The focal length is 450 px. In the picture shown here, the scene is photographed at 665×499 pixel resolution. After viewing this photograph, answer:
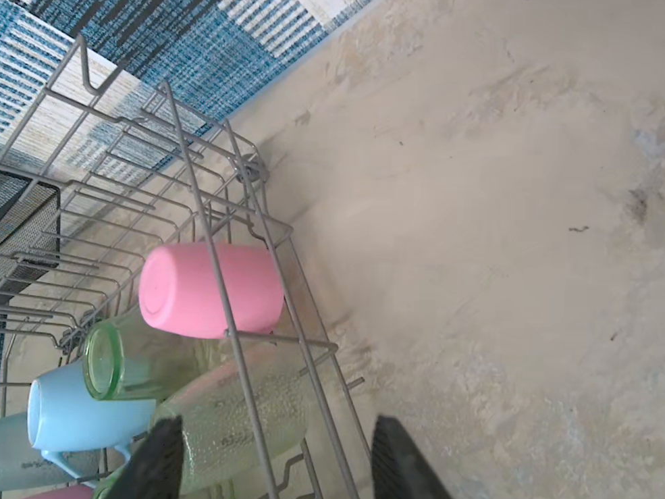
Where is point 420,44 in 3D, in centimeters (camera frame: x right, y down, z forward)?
(8.5, -18.9, 43.8)

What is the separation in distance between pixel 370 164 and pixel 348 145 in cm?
3.6

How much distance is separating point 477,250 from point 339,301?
0.13 m

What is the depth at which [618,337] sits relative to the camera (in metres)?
0.32

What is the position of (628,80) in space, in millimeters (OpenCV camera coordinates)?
(206, -114, 338)

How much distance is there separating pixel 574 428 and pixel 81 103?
57.8 centimetres

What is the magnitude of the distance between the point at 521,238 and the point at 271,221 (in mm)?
247

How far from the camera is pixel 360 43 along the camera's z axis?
480 millimetres

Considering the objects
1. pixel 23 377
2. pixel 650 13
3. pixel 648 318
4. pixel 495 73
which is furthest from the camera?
pixel 23 377

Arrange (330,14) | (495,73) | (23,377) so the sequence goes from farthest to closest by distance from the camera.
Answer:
1. (23,377)
2. (330,14)
3. (495,73)

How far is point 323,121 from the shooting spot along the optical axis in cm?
48.6

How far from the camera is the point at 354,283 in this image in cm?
42.6

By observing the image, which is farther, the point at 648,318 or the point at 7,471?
the point at 7,471

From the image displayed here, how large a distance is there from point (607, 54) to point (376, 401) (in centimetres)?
30.4

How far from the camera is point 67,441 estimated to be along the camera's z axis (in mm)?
420

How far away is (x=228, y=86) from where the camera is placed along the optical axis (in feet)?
1.89

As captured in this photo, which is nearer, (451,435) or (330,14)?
(451,435)

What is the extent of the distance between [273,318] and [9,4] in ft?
1.32

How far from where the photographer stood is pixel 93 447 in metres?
0.44

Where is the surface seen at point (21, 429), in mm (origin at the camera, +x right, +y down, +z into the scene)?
(-324, 174, 462)

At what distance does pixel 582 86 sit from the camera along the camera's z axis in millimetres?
353

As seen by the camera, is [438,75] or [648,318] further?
[438,75]

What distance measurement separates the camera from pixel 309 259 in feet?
1.51
